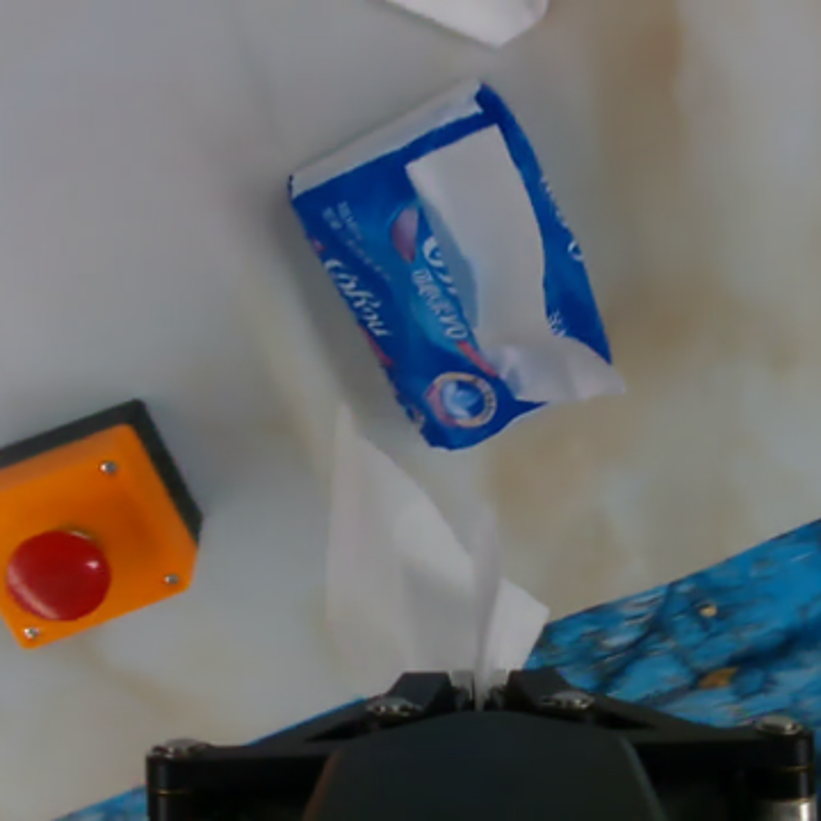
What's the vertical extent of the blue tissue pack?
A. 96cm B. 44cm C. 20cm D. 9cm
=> D. 9cm
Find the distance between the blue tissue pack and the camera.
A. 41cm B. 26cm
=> A. 41cm
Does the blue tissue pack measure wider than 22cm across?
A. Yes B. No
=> B. No
